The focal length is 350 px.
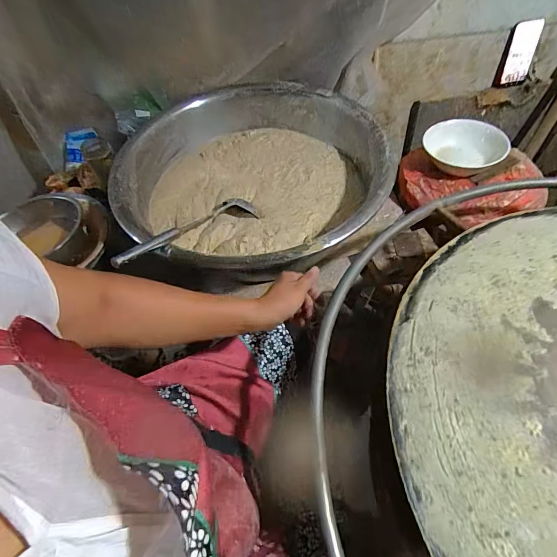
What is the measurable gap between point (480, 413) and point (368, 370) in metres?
0.959

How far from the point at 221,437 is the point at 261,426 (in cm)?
9.7

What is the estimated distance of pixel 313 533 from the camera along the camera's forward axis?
0.639 m

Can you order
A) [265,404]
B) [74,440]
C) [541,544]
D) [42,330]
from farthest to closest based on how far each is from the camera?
[265,404]
[541,544]
[42,330]
[74,440]

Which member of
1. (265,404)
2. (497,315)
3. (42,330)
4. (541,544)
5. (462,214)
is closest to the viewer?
(42,330)

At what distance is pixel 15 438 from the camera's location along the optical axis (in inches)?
7.31

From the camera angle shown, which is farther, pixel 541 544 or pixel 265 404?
pixel 265 404

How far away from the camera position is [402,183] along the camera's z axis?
845 millimetres

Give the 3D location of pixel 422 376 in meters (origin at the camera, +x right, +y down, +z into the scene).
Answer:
(0.176, 0.118, 0.435)

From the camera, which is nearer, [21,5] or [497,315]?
[497,315]

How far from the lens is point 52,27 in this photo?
2.762 ft

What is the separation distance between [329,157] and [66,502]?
34.06 inches

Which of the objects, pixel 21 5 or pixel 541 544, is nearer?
pixel 541 544

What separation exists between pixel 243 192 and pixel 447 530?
0.714 metres

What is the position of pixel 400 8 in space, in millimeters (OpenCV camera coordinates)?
(290, -639, 793)

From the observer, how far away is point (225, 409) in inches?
22.00

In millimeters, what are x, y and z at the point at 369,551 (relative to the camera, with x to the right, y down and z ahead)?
(191, 566, 768)

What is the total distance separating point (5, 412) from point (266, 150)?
0.850 m

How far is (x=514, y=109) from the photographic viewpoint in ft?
3.296

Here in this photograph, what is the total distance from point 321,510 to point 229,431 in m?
0.194

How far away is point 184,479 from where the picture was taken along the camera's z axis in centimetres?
20.8

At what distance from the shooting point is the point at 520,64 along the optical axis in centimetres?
91.6

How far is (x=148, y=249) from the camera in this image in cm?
60.1
